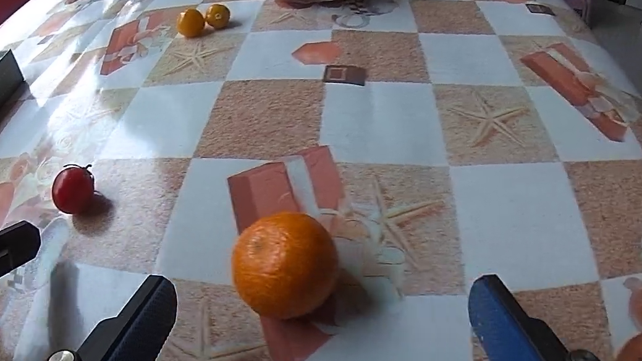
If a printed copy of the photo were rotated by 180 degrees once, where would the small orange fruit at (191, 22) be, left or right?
right
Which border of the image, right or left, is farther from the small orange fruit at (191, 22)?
right
